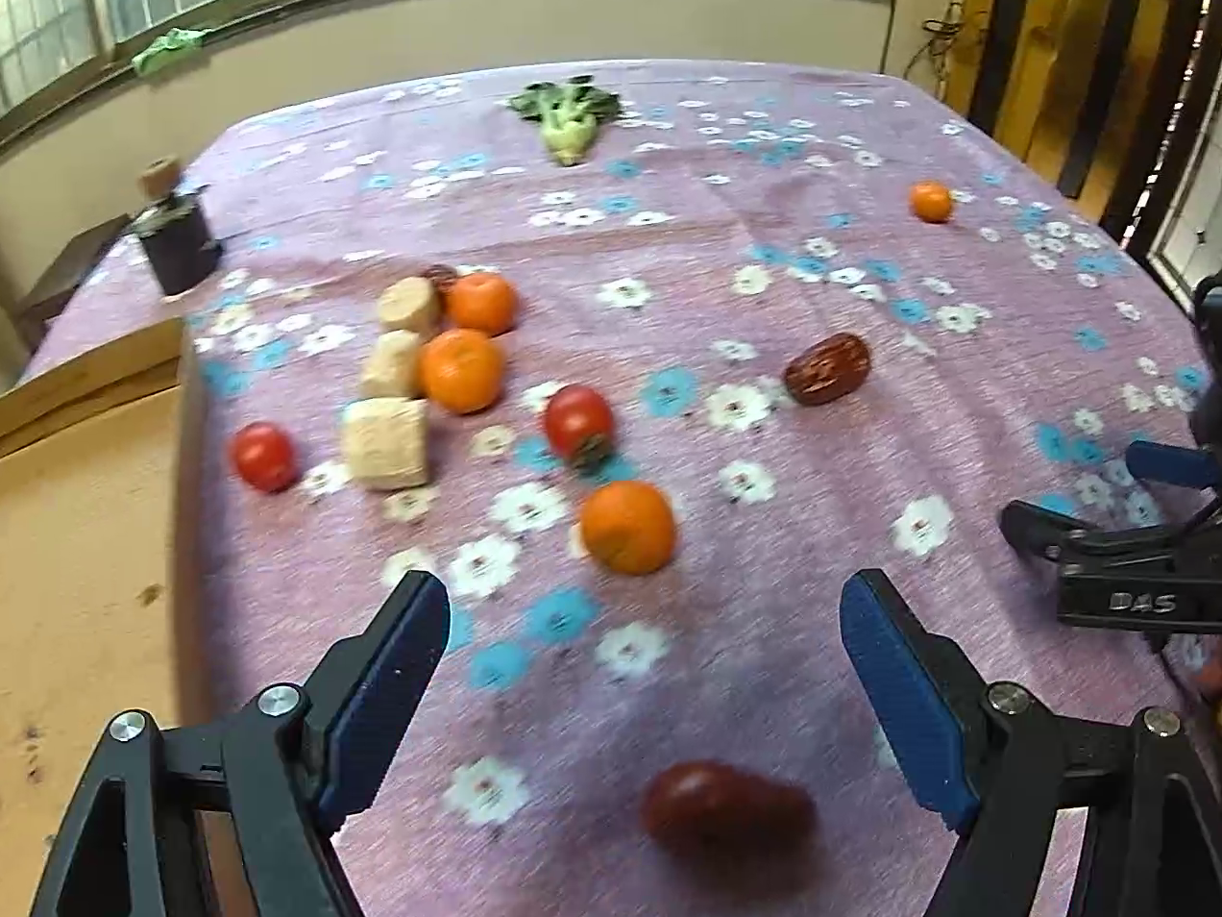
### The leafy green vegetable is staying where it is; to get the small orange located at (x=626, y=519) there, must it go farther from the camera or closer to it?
farther

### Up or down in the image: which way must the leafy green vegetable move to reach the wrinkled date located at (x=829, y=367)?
down

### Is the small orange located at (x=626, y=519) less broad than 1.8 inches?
Yes.

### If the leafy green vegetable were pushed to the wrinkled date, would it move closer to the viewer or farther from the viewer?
closer

